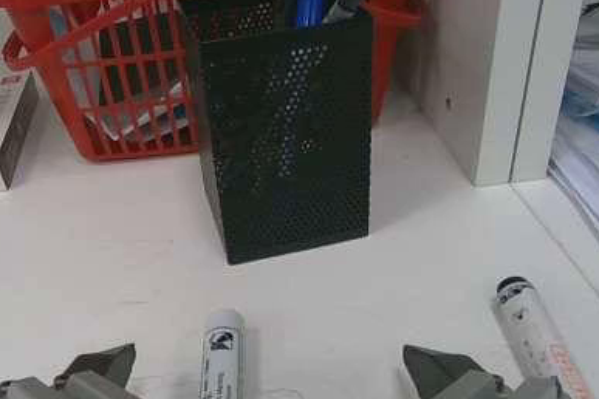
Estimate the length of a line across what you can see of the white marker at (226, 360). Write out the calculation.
Actual span ≈ 1.7 cm
Edges: (202, 359), (245, 362)
Span in pixels = √((245 − 202)² + (362 − 359)²) = 43 px
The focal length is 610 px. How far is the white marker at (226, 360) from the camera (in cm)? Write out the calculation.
Depth = focal length × actual span / span in pixels = 610 × 1.7 / 43 = 24.1 cm
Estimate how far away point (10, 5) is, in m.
0.315
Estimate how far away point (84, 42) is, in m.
0.330
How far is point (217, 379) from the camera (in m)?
0.221
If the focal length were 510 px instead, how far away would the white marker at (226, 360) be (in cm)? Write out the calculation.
Depth = focal length × actual span / span in pixels = 510 × 1.7 / 43 = 20.2 cm
